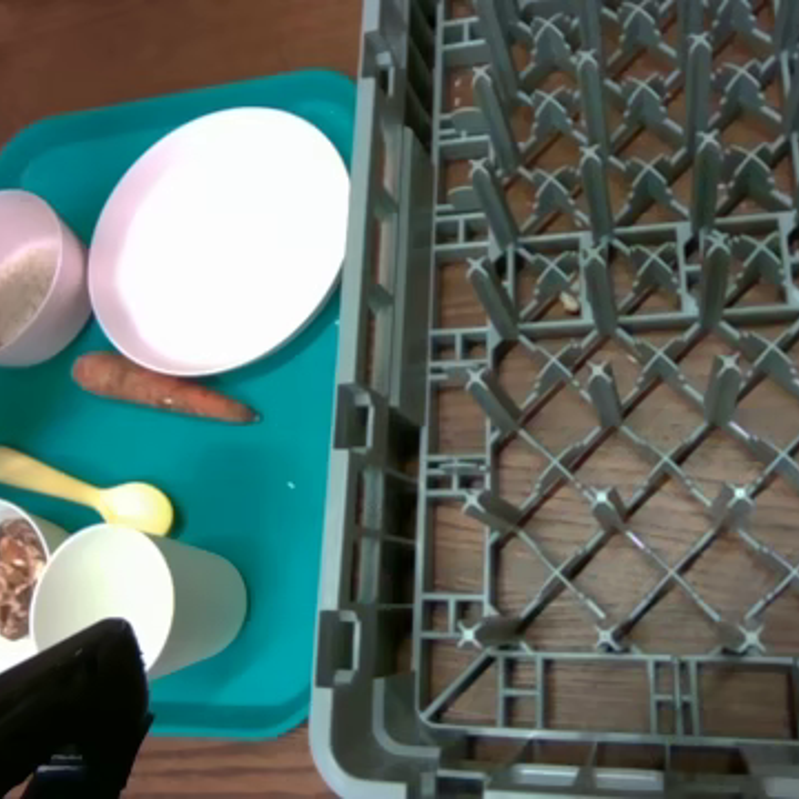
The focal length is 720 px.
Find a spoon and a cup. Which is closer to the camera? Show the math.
Spoon: at (132, 507), depth: about 42.1 cm
Cup: at (127, 575), depth: about 33.4 cm
Compare the depths: 33.4 < 42.1
Answer: cup
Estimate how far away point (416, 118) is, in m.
0.41
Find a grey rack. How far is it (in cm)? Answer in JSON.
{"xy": [769, 378], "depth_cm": 36.4}
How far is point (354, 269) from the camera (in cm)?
32.9
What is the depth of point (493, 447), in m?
0.38
